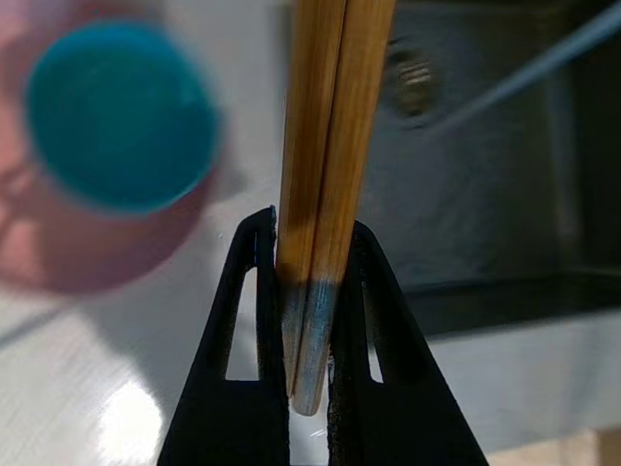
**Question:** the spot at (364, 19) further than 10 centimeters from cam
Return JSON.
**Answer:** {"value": false}

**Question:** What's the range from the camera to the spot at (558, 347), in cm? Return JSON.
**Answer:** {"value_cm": 48.4}

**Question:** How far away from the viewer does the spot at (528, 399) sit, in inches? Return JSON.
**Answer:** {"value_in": 18.3}

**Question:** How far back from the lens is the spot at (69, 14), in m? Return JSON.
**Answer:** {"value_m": 0.333}

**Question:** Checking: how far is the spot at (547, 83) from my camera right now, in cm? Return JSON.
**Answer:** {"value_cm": 78.9}

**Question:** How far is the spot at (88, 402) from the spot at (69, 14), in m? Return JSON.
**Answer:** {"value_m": 0.261}

